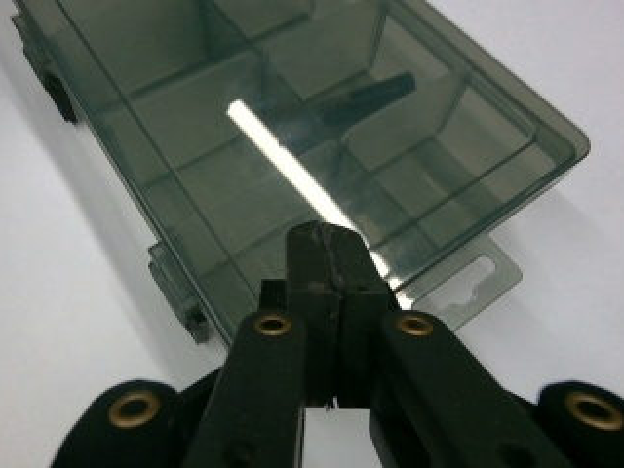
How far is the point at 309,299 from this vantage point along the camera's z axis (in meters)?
0.077

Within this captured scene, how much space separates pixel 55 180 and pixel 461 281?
164mm

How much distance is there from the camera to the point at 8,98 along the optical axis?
7.43 inches

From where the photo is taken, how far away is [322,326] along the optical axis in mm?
78

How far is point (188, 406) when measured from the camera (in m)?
0.061

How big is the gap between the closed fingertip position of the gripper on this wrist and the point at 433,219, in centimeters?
4.4

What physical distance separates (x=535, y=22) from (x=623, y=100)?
0.063 meters

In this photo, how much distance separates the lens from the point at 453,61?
0.169 metres

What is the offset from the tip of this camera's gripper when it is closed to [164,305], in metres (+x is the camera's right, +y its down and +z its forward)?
(-0.056, 0.020, 0.042)

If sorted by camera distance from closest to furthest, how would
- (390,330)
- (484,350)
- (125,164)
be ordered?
(390,330), (125,164), (484,350)

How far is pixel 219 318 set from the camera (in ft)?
0.349

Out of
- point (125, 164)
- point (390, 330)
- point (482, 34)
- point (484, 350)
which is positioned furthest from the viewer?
point (482, 34)

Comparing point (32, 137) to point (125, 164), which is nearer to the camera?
point (125, 164)

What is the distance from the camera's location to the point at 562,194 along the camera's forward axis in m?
0.192

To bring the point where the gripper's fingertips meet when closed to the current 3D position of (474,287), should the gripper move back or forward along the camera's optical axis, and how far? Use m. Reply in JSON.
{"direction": "forward", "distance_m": 0.022}

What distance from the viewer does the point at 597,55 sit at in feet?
0.760

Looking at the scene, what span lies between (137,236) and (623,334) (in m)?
0.190

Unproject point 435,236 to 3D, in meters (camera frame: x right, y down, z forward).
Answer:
(0.037, 0.001, 0.131)

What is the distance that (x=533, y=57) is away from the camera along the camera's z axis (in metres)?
0.228

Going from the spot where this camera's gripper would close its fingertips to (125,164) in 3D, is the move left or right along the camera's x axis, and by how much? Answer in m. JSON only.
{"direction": "left", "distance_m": 0.063}

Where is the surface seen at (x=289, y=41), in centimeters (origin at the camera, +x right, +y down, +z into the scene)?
(-0.9, -7.4, 16.3)

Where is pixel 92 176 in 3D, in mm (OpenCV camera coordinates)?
(-94, -25, 175)

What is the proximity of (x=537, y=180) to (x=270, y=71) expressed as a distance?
103 mm

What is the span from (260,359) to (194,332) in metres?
0.079

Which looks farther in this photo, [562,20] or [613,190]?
[562,20]

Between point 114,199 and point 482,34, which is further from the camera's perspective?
point 482,34
